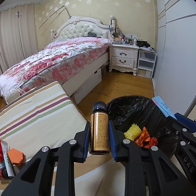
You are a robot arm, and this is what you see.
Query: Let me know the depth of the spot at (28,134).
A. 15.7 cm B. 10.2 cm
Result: A
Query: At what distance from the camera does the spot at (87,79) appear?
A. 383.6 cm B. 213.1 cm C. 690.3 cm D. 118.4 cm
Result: D
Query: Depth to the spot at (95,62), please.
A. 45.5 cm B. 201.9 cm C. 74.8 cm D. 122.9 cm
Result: D
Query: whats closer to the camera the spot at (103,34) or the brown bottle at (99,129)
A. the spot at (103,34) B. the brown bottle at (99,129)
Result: B
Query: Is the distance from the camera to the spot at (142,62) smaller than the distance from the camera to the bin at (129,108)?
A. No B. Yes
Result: A
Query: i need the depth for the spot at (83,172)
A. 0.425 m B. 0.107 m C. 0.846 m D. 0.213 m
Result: B
